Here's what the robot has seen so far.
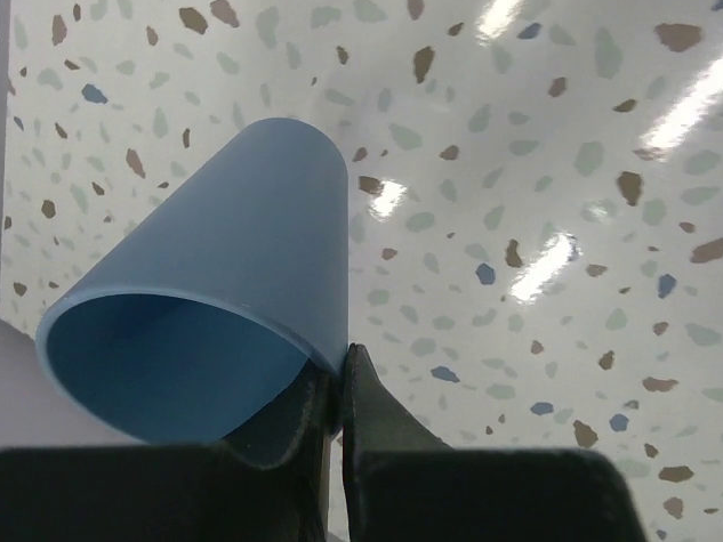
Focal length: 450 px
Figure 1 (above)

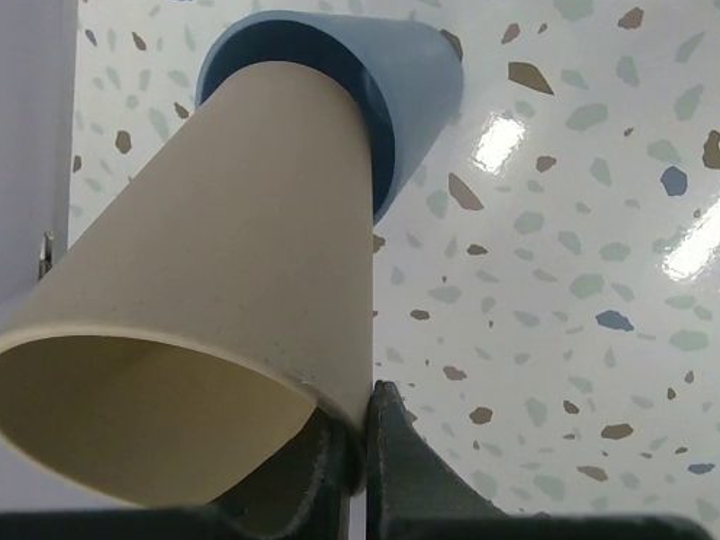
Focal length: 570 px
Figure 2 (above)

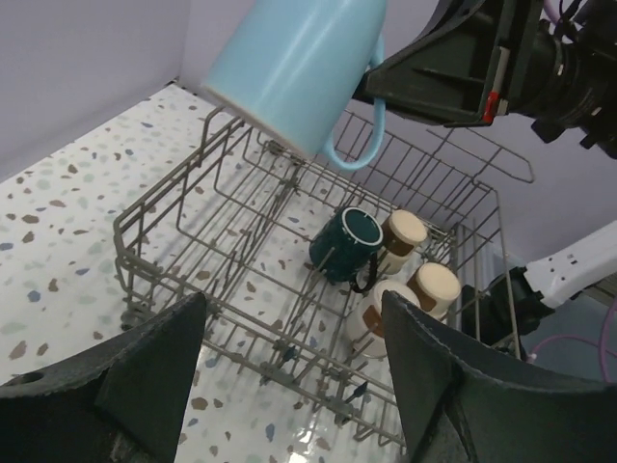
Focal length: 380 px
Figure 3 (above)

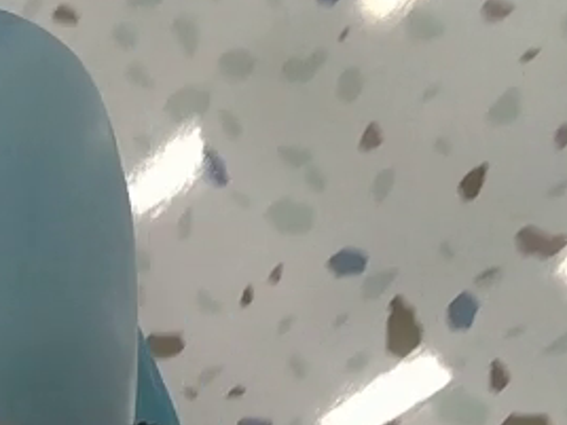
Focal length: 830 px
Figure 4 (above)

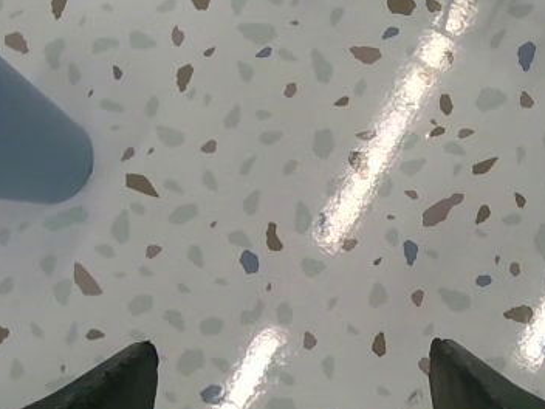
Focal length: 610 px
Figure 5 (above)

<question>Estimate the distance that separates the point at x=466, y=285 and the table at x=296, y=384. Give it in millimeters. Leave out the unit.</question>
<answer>125</answer>
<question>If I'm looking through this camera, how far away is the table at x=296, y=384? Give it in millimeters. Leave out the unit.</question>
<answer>378</answer>
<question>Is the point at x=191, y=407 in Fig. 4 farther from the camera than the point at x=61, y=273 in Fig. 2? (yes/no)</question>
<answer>yes</answer>
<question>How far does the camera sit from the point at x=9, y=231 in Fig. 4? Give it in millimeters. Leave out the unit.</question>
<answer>119</answer>
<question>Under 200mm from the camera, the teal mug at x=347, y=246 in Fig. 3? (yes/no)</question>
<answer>no</answer>
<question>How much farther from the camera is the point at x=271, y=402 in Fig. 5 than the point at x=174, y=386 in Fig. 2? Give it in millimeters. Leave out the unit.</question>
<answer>212</answer>
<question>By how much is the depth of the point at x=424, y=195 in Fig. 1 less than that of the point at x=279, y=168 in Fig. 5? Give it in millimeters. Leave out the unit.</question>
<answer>122</answer>
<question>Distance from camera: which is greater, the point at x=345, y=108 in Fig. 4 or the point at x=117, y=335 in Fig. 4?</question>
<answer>point at x=345, y=108 in Fig. 4</answer>
